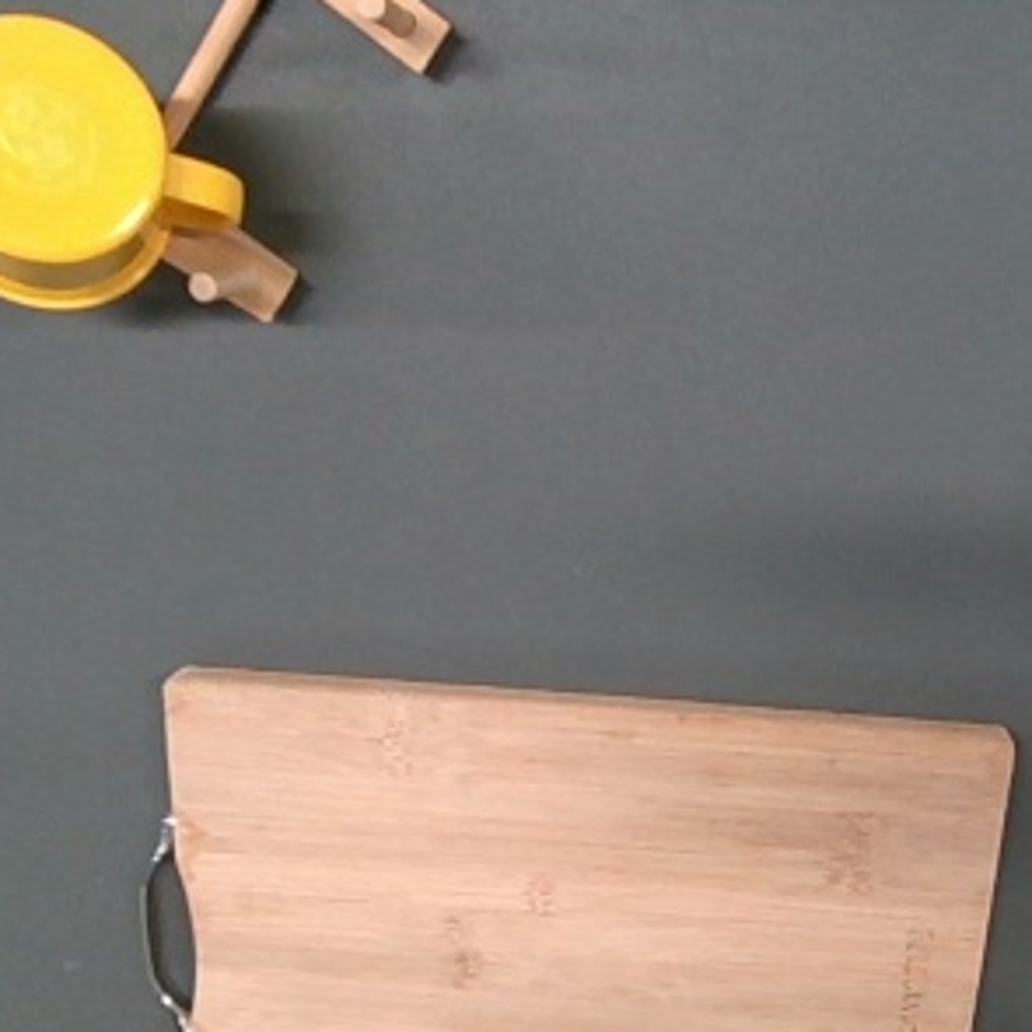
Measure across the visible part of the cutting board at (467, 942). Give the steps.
Real size: about 32.4 cm
Edges: (193, 921), (978, 982)
Apparent size = sqrt((978 - 193)^2 + (982 - 921)^2) = 787 px
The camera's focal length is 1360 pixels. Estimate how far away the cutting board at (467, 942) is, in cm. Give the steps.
Distance = focal length * real size / apparent size = 1360 * 32.4 / 787 = 56.0 cm
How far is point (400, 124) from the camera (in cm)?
46.7
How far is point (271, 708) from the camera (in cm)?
52.7
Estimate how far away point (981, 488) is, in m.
0.501
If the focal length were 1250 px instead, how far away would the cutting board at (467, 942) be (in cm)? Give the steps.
Distance = focal length * real size / apparent size = 1250 * 32.4 / 787 = 51.5 cm
